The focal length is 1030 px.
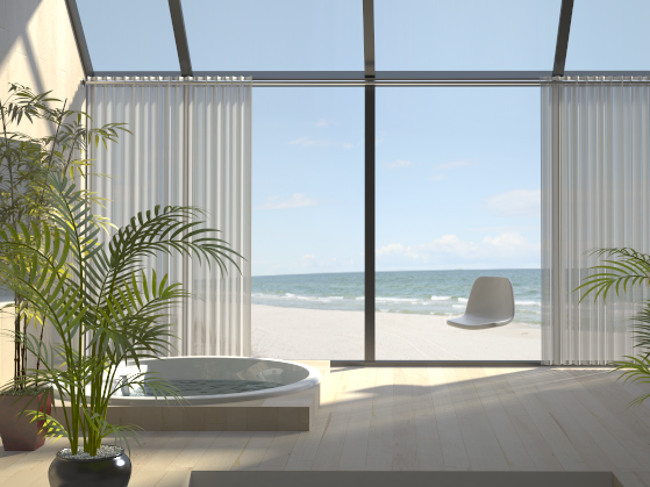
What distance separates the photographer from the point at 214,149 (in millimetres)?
7450

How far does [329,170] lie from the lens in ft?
58.1

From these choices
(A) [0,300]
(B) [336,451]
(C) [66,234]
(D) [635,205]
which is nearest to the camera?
(C) [66,234]

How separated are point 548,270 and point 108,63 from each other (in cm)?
1110

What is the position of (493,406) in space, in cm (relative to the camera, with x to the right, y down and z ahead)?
(98, 94, 599)

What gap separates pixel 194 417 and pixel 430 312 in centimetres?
1260

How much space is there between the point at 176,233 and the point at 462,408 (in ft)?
8.52

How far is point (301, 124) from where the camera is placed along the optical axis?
695 inches

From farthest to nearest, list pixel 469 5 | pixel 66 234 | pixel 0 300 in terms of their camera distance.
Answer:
pixel 469 5
pixel 0 300
pixel 66 234

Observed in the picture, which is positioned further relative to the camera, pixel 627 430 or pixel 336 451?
pixel 627 430

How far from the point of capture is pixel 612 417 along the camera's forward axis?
221 inches

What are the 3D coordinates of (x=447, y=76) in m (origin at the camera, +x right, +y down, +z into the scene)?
(0.89, -1.22, 7.43)

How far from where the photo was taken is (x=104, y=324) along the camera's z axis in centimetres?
389

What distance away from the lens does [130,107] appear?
24.7ft

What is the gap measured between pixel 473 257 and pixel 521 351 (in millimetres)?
1792

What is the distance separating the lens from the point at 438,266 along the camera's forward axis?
58.1ft

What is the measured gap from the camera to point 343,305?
58.4 feet

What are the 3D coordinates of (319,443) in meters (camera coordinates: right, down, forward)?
(-0.02, 0.97, 5.10)

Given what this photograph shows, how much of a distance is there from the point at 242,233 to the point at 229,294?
45 cm

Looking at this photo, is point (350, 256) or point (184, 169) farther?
point (350, 256)

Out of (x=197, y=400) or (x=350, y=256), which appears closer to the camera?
(x=197, y=400)

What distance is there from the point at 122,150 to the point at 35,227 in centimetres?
392

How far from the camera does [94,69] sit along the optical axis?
1657cm
